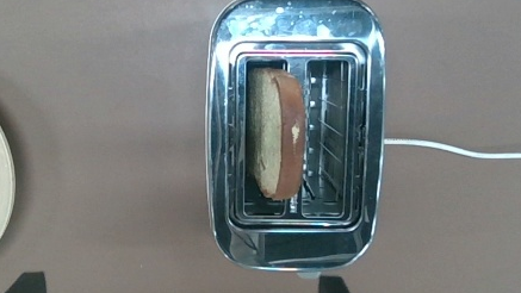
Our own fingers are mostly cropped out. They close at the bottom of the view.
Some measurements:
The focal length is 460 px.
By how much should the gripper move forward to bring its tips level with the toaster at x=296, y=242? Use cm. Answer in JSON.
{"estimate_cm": 24.1}

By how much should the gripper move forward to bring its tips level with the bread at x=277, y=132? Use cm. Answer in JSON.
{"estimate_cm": 20.2}

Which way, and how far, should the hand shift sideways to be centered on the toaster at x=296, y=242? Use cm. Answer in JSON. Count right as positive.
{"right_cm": 8.3}

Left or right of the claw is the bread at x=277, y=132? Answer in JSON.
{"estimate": "right"}

